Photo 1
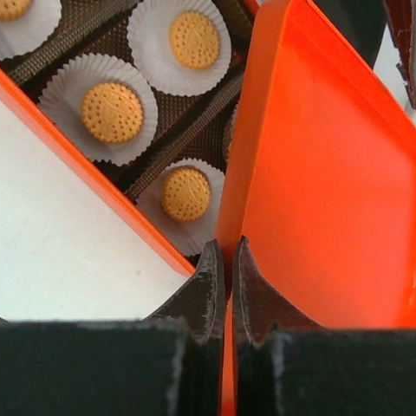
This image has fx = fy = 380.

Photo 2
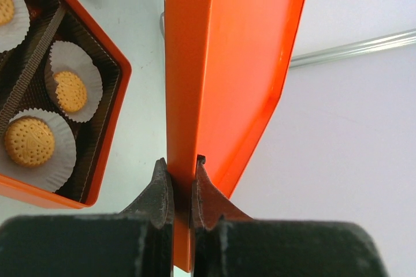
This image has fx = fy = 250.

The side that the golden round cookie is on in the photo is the left.
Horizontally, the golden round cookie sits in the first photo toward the left.
